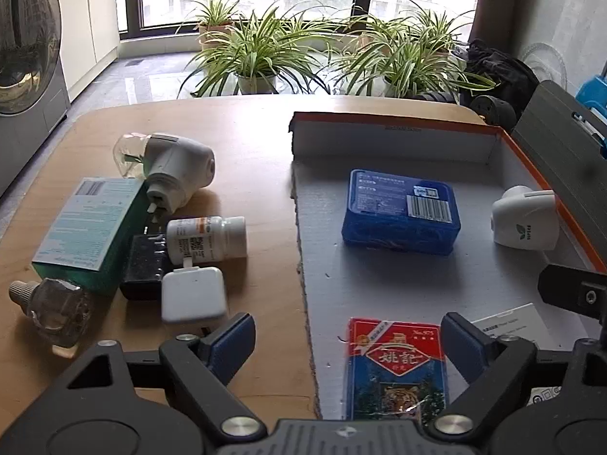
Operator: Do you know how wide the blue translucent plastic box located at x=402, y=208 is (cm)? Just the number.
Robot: 8.3
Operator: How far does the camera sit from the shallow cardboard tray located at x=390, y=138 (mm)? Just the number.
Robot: 339
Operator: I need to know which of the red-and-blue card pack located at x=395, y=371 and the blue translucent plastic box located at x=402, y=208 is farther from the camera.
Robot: blue translucent plastic box
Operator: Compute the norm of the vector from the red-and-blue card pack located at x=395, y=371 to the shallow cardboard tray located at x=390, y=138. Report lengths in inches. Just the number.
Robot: 9.0
